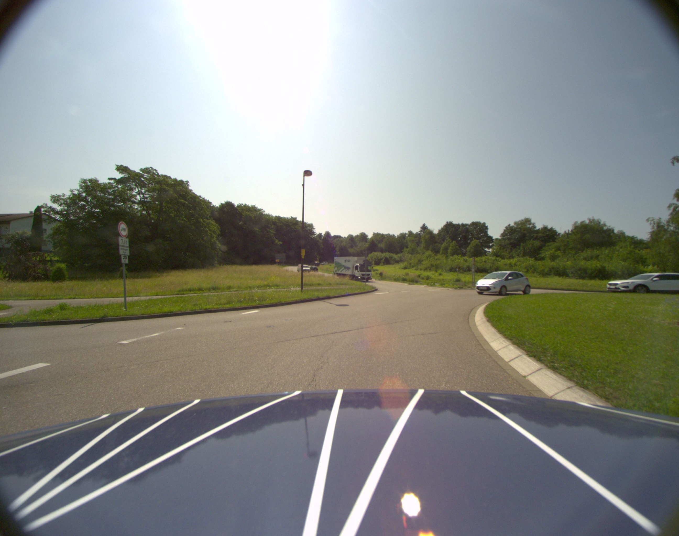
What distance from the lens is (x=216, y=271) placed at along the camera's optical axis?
3945 cm

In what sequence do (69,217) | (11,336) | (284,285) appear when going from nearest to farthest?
(11,336) → (284,285) → (69,217)

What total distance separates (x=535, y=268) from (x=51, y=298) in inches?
2157

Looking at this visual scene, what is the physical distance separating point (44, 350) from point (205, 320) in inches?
139

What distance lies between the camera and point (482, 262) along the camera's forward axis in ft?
156

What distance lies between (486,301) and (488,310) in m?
4.38

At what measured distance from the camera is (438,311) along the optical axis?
9.17 m

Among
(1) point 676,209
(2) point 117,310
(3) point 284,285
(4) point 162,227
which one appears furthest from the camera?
(4) point 162,227

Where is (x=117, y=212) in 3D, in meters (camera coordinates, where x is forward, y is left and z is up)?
(40.03, 37.53, 9.71)

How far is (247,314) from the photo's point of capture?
943cm

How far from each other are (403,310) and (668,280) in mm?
20715

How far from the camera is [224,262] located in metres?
71.2

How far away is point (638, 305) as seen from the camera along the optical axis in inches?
339

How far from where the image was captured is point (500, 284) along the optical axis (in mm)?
14623

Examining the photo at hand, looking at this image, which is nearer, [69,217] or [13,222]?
[69,217]

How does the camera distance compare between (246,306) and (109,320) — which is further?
(246,306)

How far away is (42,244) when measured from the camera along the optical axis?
5219 cm

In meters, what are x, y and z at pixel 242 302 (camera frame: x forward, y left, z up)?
(10.90, 4.51, -1.45)

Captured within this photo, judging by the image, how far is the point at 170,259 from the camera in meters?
46.8

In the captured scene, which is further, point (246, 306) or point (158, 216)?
point (158, 216)

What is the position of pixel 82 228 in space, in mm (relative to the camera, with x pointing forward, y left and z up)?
(37195, 40231, 6565)

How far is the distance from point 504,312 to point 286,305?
8.58m

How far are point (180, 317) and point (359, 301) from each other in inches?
322
